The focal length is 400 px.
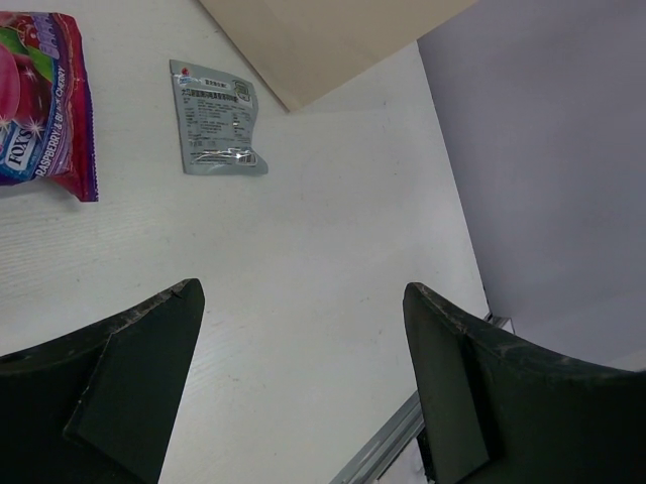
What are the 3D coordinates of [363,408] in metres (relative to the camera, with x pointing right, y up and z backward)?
(0.058, -0.195, -0.473)

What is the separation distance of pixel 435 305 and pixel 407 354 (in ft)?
1.525

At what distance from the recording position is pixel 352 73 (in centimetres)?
38.5

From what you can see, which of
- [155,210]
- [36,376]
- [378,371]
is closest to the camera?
[36,376]

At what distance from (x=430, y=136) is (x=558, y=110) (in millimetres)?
208

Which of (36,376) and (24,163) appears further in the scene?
(24,163)

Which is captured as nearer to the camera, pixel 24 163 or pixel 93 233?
pixel 24 163

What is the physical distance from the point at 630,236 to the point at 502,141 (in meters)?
0.257

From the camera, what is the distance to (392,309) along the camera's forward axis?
21.28 inches

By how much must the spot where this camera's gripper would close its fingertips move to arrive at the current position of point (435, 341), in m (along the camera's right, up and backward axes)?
(0.039, -0.010, 0.040)

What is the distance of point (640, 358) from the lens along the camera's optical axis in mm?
677

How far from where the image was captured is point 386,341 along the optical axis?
0.521 meters

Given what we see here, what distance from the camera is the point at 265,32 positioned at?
0.381 m

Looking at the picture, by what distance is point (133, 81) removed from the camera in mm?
332

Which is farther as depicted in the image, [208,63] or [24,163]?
[208,63]

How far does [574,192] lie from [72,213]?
0.729 metres

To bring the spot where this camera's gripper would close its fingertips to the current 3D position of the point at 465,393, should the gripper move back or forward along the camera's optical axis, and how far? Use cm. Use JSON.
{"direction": "back", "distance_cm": 6.2}

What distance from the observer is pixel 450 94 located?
0.743 metres

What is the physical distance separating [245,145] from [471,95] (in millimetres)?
509

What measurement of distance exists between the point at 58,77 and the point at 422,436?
1.849ft

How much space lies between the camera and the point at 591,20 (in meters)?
0.589

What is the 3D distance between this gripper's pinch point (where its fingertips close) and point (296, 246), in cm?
28.6

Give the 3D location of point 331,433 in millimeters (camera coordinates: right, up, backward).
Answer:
(18, -205, -432)

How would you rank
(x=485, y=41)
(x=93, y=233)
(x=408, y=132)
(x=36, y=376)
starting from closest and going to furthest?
(x=36, y=376)
(x=93, y=233)
(x=408, y=132)
(x=485, y=41)

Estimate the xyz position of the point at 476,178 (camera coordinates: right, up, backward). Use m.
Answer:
(0.311, 0.129, -0.760)

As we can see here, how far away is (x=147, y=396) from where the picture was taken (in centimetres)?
10.3

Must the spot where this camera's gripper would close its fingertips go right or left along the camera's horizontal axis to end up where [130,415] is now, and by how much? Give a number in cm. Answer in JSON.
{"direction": "left", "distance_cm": 3.9}
